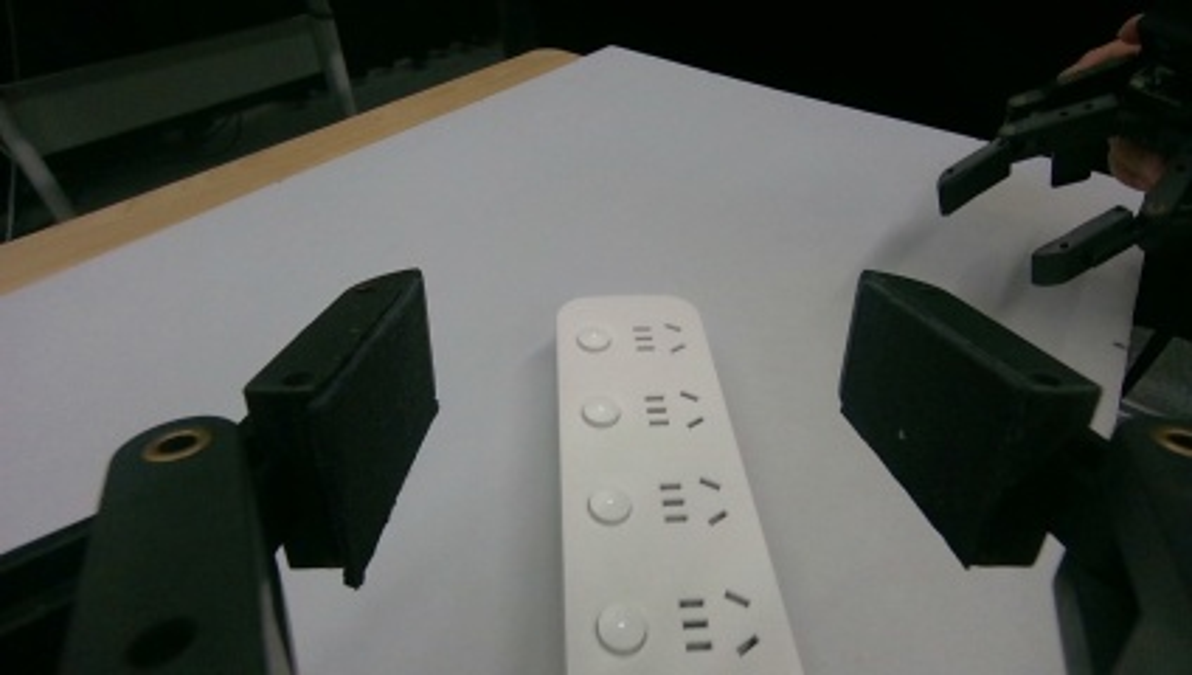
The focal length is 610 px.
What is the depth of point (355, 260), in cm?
37.2
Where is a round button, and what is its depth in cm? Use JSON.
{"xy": [622, 631], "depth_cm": 18.0}
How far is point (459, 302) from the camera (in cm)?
34.2
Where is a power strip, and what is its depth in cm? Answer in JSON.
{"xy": [673, 597], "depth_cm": 18.9}
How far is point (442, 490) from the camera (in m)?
0.25
